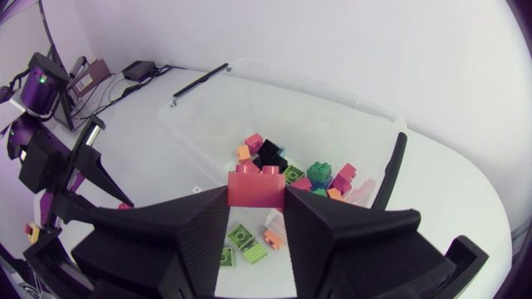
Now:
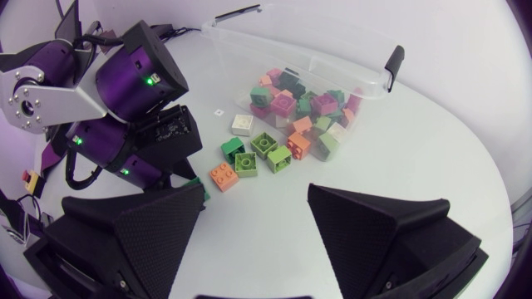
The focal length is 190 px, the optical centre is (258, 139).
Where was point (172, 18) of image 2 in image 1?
[155, 53]
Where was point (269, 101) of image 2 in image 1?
hidden
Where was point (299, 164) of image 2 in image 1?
[277, 254]
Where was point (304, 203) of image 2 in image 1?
[280, 293]
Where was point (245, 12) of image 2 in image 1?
[209, 79]
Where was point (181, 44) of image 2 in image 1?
[163, 87]
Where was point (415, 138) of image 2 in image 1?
[411, 202]
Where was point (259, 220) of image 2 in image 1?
out of view
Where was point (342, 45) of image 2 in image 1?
[329, 116]
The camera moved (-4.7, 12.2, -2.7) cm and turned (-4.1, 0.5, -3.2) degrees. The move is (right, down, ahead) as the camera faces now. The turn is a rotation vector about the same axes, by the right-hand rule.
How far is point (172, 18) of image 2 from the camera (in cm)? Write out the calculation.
Same point in image 1: (155, 53)
Lens distortion: too large to triangulate
Depth ≈ 78.1 cm
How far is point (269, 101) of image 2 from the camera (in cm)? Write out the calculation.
Same point in image 1: hidden, so can't triangulate
Depth ≈ 29.0 cm
